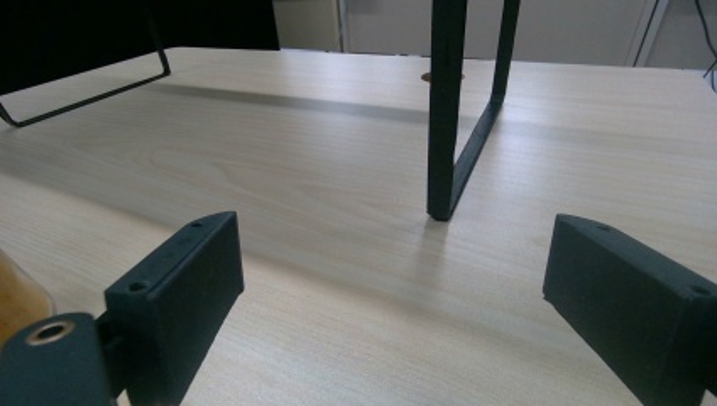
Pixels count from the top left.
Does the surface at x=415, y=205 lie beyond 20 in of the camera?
No

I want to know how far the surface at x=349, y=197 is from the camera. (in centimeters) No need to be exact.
Maybe 30 cm.

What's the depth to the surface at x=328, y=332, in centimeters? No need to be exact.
That's 20 cm.

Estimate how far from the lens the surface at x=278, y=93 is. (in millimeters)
The surface at x=278, y=93 sits about 528 mm away.

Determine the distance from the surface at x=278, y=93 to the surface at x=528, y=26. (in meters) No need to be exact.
Around 1.36 m.

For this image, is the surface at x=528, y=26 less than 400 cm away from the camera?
Yes

